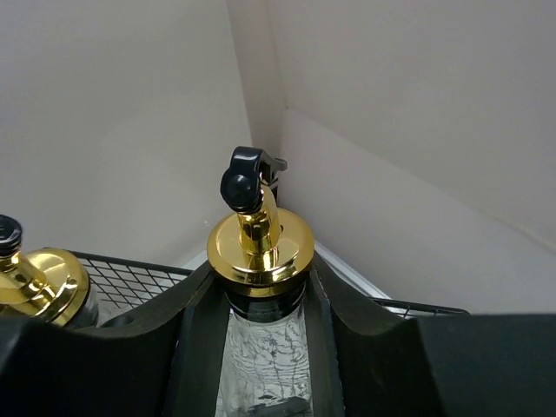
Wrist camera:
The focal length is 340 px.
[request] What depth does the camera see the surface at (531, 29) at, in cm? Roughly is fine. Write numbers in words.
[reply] Twenty-one centimetres
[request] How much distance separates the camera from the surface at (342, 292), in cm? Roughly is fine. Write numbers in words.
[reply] Nine centimetres
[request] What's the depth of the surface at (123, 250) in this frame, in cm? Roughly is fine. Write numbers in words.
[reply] Forty-two centimetres
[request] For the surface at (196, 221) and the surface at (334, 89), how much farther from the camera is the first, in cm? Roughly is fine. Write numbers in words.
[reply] Eleven centimetres
